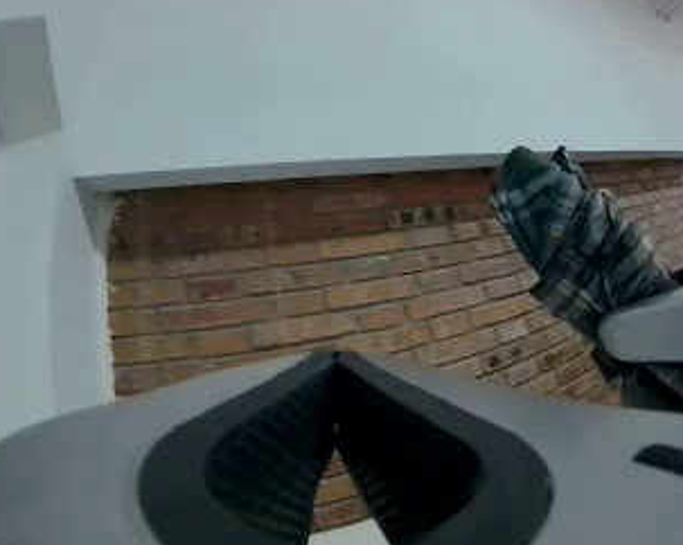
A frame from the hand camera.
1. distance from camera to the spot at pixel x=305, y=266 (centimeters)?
79.4 centimeters, roughly.
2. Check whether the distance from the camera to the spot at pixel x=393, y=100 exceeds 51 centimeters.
Yep
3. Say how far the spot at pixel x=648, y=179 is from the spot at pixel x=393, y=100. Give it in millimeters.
About 1429 millimeters apart.
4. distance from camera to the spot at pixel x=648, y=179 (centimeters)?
Roughly 125.7 centimeters from the viewpoint.
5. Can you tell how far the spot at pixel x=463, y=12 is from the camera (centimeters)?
About 88.6 centimeters from the camera.
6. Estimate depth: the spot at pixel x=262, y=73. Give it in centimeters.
Estimated at 66.1 centimeters.
